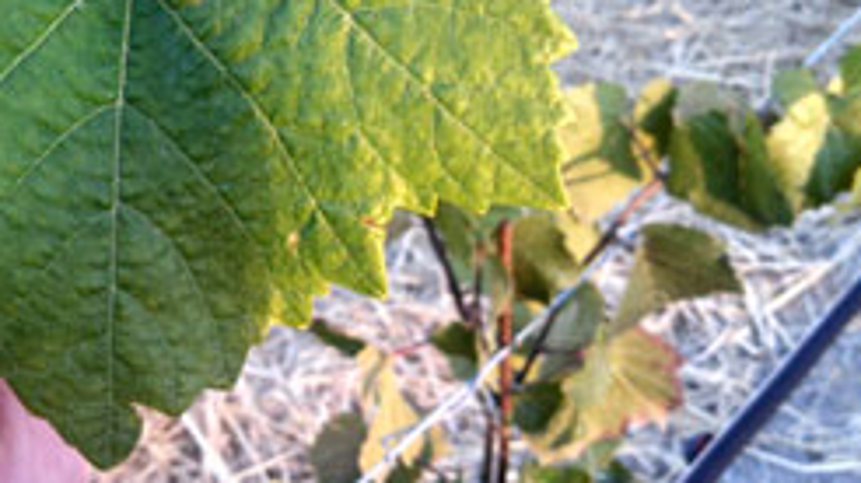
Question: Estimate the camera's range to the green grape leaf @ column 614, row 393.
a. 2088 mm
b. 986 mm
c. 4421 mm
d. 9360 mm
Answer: a

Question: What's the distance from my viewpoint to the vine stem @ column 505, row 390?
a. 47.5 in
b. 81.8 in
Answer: b

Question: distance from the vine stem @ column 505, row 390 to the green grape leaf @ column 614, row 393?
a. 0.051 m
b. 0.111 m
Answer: b

